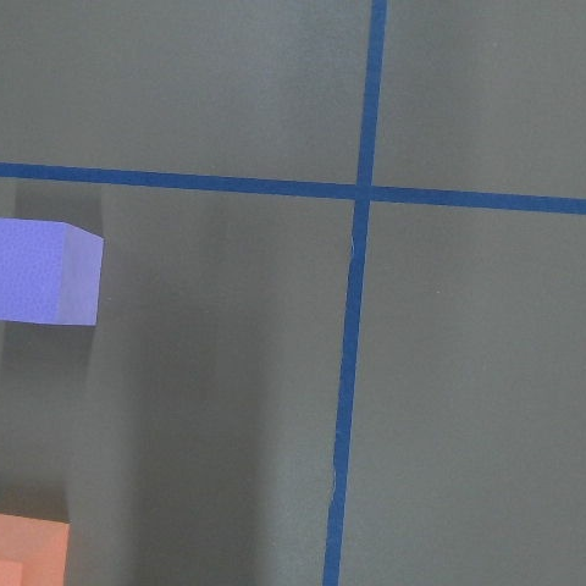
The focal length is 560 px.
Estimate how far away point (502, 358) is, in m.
0.363
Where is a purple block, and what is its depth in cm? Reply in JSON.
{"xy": [31, 269], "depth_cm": 33.1}
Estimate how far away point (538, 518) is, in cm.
35.7
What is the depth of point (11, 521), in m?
0.373
